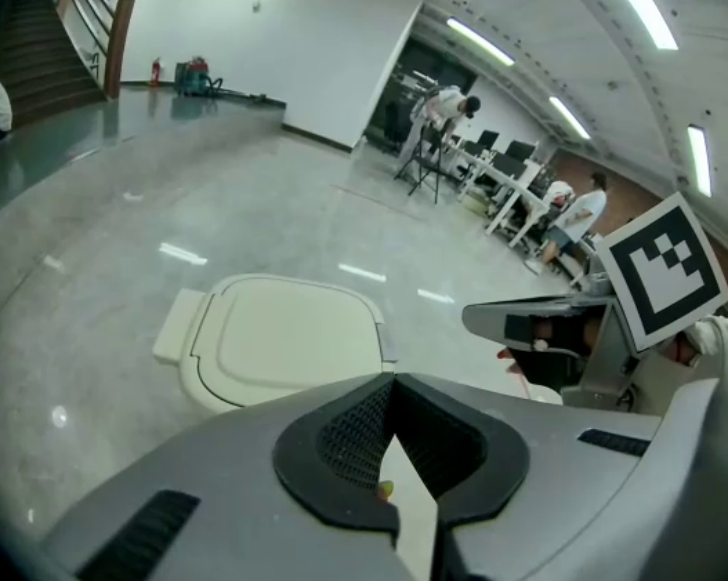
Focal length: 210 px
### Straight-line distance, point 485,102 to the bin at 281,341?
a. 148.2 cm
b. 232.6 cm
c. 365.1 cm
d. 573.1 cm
d

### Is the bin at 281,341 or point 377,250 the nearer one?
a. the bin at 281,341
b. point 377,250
a

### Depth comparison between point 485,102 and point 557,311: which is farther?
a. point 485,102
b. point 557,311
a

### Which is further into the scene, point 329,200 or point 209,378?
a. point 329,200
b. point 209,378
a

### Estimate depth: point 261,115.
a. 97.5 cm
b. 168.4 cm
b

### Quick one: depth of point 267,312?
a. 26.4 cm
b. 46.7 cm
a

